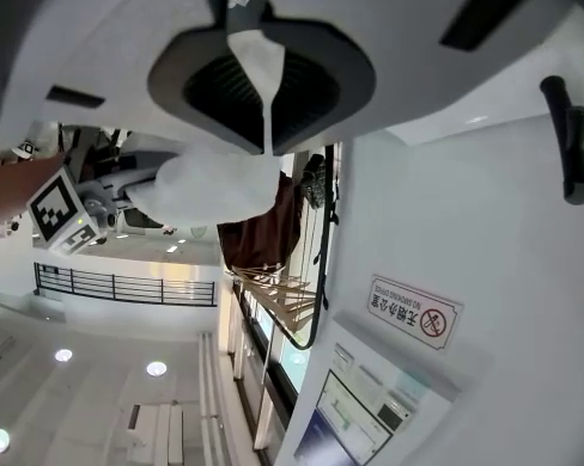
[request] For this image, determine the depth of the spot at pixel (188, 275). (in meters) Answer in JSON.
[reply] {"answer_m": 4.63}
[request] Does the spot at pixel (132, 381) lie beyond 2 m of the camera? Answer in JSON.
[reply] {"answer": true}
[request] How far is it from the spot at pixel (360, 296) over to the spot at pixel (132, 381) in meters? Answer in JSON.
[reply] {"answer_m": 5.99}
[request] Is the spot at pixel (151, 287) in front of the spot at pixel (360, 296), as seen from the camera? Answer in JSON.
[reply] {"answer": false}
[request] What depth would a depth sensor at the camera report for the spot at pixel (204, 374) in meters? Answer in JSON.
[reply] {"answer_m": 3.37}
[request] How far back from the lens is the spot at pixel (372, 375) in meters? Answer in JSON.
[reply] {"answer_m": 0.39}
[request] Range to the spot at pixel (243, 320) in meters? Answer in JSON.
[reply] {"answer_m": 2.65}
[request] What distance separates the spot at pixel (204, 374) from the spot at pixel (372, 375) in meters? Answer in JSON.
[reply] {"answer_m": 4.92}
